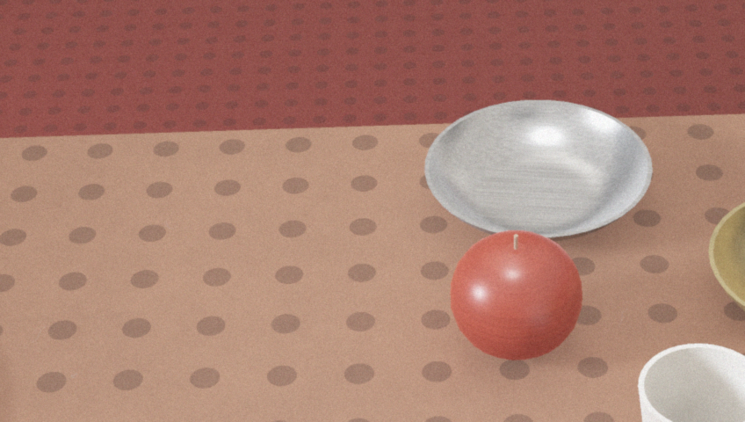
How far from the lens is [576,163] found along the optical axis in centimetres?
133.9

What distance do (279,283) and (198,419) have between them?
0.444ft

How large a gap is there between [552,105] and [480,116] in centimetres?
5.4

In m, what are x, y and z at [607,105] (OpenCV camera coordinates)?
(0.319, -0.144, 2.523)

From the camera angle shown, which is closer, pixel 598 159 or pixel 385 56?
pixel 598 159

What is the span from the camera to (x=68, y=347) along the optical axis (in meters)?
1.219

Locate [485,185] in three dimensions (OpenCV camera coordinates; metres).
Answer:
(0.080, -0.018, 1.326)

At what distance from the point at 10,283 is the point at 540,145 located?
39.1cm

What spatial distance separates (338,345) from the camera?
1208 mm

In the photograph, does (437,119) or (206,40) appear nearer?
(437,119)

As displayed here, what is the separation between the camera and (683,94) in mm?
2533

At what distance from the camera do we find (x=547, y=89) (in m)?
2.558

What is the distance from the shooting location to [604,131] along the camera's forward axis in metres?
1.340

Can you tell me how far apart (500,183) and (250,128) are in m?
1.223

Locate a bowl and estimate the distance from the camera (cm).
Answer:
(538, 169), 133.8 cm

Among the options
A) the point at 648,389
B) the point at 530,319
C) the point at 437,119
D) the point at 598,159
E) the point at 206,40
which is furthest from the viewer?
the point at 206,40

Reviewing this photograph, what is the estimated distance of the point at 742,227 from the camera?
1.246 m

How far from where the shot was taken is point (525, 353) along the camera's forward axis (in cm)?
115.8
